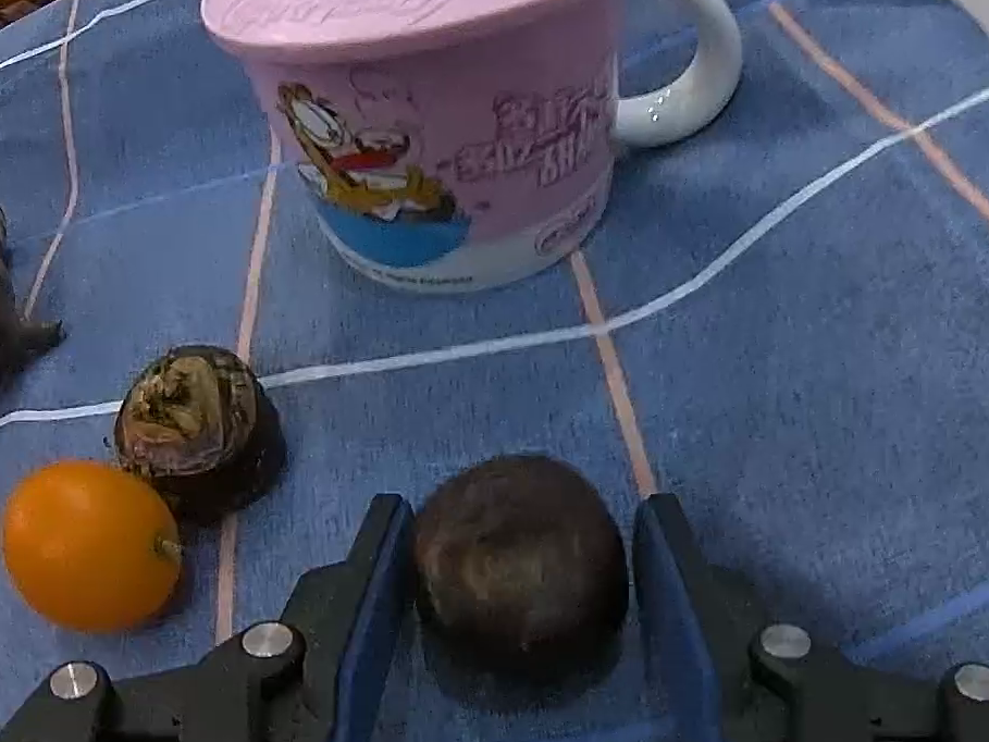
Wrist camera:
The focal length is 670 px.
Input: After mirroring the image left-to-right, is the checked blue cloth located at (893,353) on the left or right side?
(a) left (b) right
Output: a
Input: If a gripper carried one of them right in front of its camera, which would leave more of the scene visible, the dark brown fruit located at (520,565) or the pink cartoon mug?
(a) the dark brown fruit (b) the pink cartoon mug
Output: a
Input: If claim one is that the dark brown fruit located at (520,565) is narrower than the pink cartoon mug and claim two is that the dark brown fruit located at (520,565) is wider than the pink cartoon mug, which is mistaken, claim two or claim one?
(a) claim two (b) claim one
Output: a
